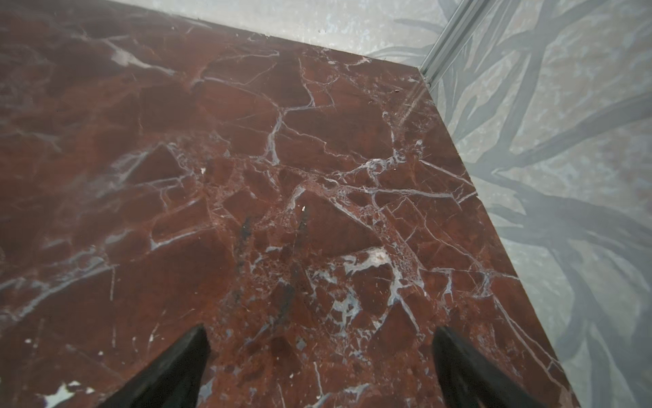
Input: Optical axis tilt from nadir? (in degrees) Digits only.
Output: 34
